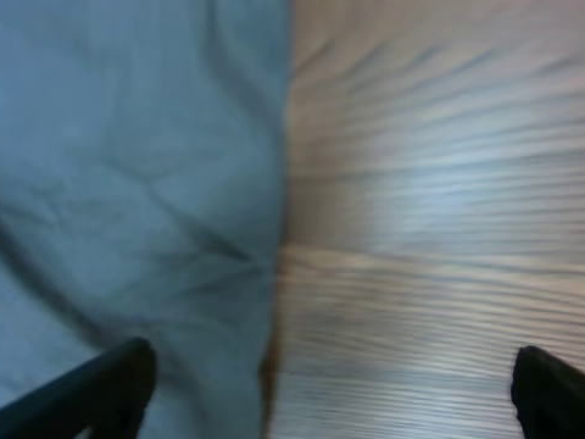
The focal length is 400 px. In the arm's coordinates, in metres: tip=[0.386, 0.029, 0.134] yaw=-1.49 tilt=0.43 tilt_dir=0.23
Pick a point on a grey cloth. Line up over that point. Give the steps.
Grey cloth: pixel (117, 95)
Going straight down, the gripper lands at: (350, 269)
Offset right in the image ≈ -0.115 m
Offset up in the image ≈ 0.092 m
Image right, in the arm's axes = (cos(yaw), sin(yaw)) = (cos(-1.49), sin(-1.49)) = (0.081, -0.997)
Image up, in the arm's axes = (-sin(yaw), cos(yaw)) = (0.997, 0.081)
Move = offset right × image right + offset up × image up = -0.115 × (0.081, -0.997) + 0.092 × (0.997, 0.081) = (0.082, 0.122) m
Goal = tip + move = (0.386, 0.029) + (0.082, 0.122) = (0.468, 0.151) m
Distance to move = √(0.082² + 0.122²) = 0.147 m
Lined up already (within 0.02 m)? 0.147 ≥ 0.02, so no
